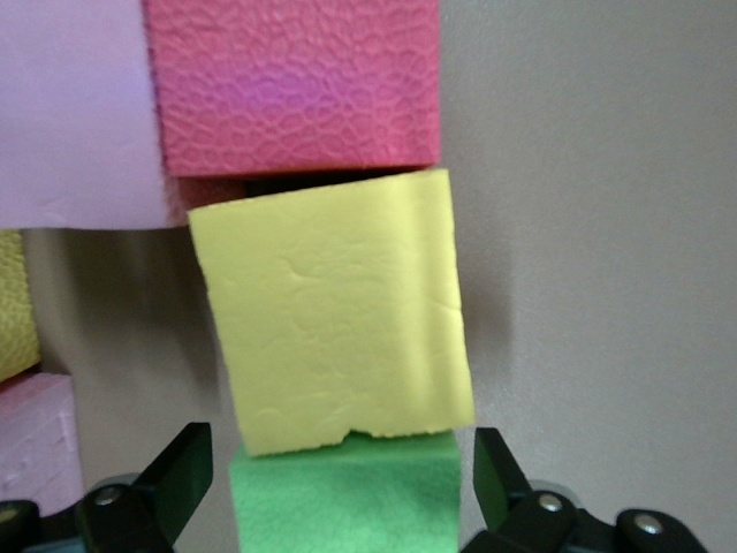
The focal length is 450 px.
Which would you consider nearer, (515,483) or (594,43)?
(515,483)

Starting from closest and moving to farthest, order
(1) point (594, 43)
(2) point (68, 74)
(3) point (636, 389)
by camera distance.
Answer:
(2) point (68, 74), (1) point (594, 43), (3) point (636, 389)

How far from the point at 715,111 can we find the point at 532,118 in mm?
60

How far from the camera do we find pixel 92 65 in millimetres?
93

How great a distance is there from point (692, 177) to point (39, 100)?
18.9cm

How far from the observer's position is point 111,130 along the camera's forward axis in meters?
0.10

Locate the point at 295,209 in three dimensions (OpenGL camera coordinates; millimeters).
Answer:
(-17, 16, -99)

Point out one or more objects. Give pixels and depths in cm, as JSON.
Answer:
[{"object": "pink block", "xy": [69, 114], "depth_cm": 9.5}, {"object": "green block", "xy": [346, 498], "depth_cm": 11.2}]

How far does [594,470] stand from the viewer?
0.18 metres

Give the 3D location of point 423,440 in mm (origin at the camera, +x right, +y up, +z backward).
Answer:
(13, -40, -113)

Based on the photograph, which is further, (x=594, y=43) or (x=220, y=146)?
(x=594, y=43)

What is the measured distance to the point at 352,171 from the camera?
0.10 meters

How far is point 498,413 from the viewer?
0.17 m

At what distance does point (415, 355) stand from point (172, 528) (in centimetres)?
8.4

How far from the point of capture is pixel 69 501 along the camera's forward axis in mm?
175

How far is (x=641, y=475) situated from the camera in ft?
0.58

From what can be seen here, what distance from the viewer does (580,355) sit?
0.17 metres

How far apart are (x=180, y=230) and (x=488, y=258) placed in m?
0.11
